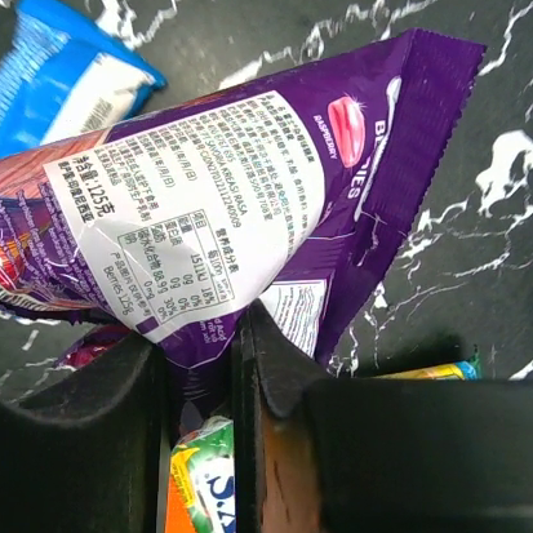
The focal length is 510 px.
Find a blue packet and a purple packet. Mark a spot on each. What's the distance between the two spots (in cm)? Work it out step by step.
Blue packet: pixel (69, 81), depth ~ 19.2 cm
Purple packet: pixel (156, 221), depth ~ 10.4 cm
Difference across the image ~ 7.5 cm
Depth difference = 19.2 - 10.4 = 8.8 cm
Total distance = sqrt(difference across the image**2 + depth difference**2) = sqrt(7.5**2 + 8.8**2) = 11.6 cm
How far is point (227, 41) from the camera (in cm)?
21.5
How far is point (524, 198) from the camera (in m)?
0.236
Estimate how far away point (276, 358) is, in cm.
9.4
